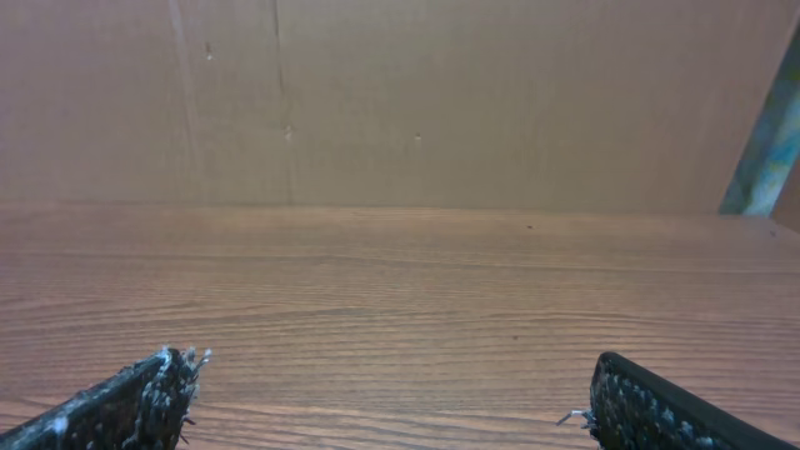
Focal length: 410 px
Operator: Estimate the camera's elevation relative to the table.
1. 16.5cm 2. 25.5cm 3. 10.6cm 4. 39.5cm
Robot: 2
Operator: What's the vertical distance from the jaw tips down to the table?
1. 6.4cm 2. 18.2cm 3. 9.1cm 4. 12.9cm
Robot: 2
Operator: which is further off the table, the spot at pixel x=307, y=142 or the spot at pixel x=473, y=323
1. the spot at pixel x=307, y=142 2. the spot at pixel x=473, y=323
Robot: 1
